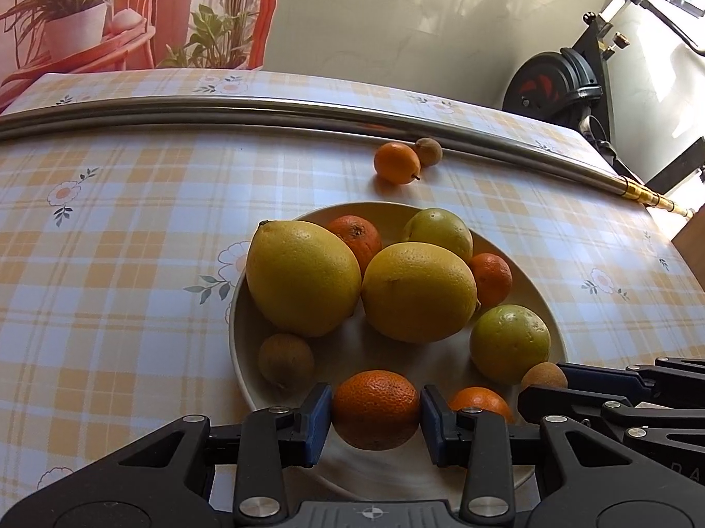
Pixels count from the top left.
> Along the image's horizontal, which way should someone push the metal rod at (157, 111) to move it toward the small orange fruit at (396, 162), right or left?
Right
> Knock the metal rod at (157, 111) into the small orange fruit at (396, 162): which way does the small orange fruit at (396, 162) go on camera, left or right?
Right
